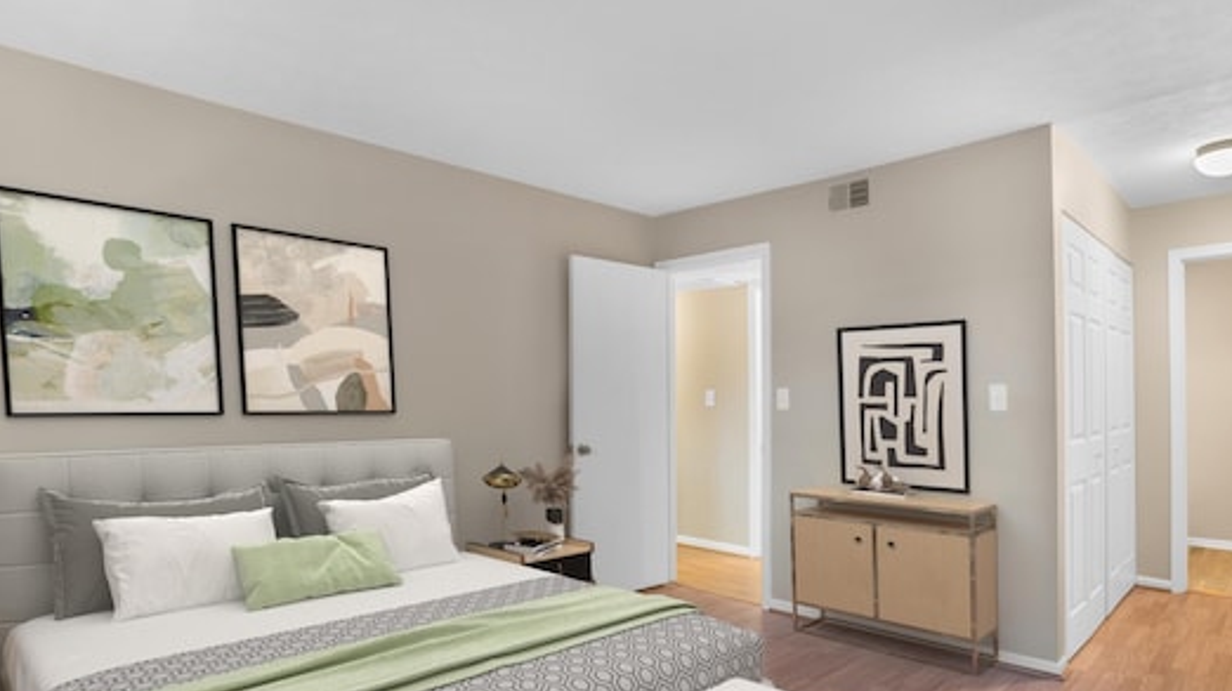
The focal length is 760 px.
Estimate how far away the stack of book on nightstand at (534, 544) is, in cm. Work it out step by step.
Opposite edges: (500, 546), (562, 541)
True size ≈ 32.9 cm
Apparent size = √((562 - 500)² + (546 - 541)²) = 62 px
Distance = focal length × true size / apparent size = 760 × 32.9 / 62 = 403.3 cm
